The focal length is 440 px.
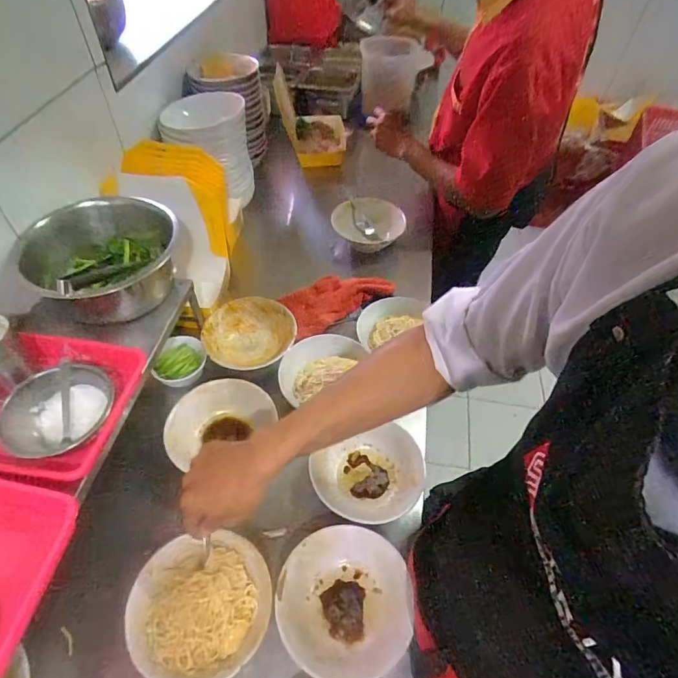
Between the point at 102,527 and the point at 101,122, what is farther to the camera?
the point at 101,122

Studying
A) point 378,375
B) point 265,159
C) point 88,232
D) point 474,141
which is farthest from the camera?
point 265,159

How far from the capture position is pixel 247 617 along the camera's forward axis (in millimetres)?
492

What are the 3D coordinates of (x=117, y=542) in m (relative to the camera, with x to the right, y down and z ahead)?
(-0.297, 0.273, 0.580)

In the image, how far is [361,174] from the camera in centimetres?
126.9

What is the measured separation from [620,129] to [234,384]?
7.530 ft

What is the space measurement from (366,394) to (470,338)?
0.128m

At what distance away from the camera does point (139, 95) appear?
0.952 metres

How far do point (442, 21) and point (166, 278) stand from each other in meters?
1.385

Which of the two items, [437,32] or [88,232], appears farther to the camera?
[437,32]

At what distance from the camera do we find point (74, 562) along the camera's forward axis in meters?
0.549

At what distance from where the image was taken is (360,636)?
1.663ft

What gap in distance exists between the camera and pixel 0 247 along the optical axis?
2.064 ft

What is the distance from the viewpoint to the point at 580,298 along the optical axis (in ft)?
0.931

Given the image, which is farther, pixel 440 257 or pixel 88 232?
pixel 440 257

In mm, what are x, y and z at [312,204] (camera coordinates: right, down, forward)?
(-77, -388, 1282)

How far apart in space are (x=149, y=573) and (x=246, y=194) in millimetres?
787

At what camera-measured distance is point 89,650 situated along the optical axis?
0.505 metres

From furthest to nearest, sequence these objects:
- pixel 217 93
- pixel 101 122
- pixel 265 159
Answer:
pixel 265 159
pixel 217 93
pixel 101 122

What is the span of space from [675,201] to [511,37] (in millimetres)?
686

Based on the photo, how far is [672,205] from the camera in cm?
24.0

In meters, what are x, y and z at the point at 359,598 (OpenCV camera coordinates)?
(0.025, 0.319, 0.534)

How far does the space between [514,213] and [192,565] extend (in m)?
1.024
